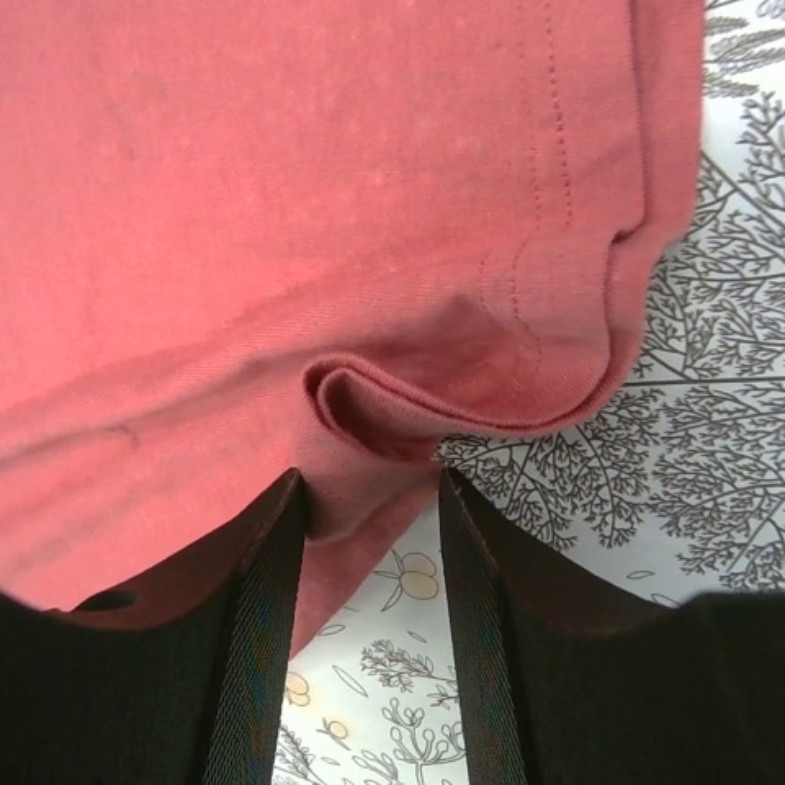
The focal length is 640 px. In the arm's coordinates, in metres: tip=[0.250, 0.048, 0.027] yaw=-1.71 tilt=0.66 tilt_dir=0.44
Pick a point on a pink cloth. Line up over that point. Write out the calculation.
Pink cloth: at (185, 252)
Where the gripper would land: (370, 482)
Error right in the picture: about -0.058 m
Error up in the picture: about 0.048 m
Picture right, in the arm's axes = (cos(yaw), sin(yaw)) = (cos(-1.71), sin(-1.71)) = (-0.139, -0.990)
Picture up, in the arm's axes = (-sin(yaw), cos(yaw)) = (0.990, -0.139)
Move = error right * picture right + error up * picture up = -0.058 * (-0.139, -0.990) + 0.048 * (0.990, -0.139) = (0.056, 0.051) m
Goal = tip + move = (0.250, 0.048) + (0.056, 0.051) = (0.306, 0.099) m
Distance to move = sqrt(0.056^2 + 0.051^2) = 0.076 m
Lined up already (within 0.02 m)? 0.076 >= 0.02, so no
